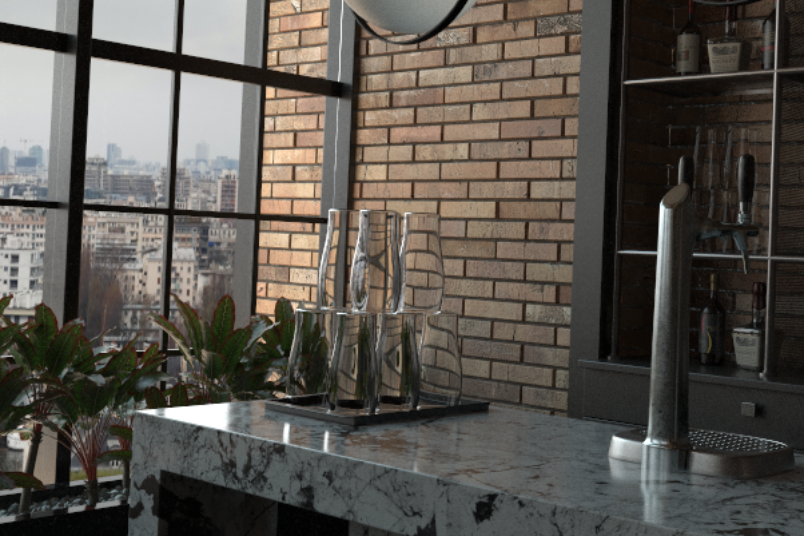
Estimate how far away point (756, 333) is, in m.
3.72
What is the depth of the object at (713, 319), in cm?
387.6
